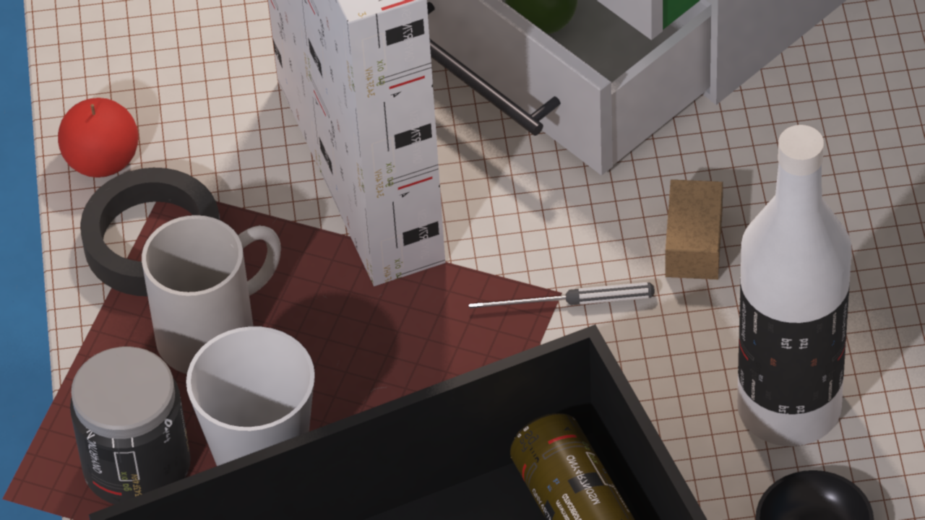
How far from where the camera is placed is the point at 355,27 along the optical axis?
2.70 meters

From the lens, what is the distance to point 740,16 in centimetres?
297.1

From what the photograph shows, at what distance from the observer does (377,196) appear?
2.85m

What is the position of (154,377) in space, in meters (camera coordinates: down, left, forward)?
(0.083, 0.217, 2.765)

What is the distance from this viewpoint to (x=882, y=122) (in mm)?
3009

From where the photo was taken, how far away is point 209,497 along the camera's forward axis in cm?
270.2

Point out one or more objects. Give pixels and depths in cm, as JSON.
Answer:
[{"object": "screwdriver", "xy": [589, 295], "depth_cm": 290.5}, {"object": "jar", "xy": [128, 424], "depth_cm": 274.1}]

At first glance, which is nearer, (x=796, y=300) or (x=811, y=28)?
(x=796, y=300)

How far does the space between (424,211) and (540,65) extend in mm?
152

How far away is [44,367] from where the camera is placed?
379.0 cm

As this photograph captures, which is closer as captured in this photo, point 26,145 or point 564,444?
point 564,444

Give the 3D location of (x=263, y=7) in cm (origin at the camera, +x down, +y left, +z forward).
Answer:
(-20.0, 15.8, 310.6)

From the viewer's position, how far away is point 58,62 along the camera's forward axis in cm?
308.0

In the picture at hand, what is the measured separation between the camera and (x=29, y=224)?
389.8 centimetres

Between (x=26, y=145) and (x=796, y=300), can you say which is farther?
(x=26, y=145)

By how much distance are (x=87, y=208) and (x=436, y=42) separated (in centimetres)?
30.8

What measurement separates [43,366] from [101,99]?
2.773 ft

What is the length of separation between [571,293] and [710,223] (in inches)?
4.54
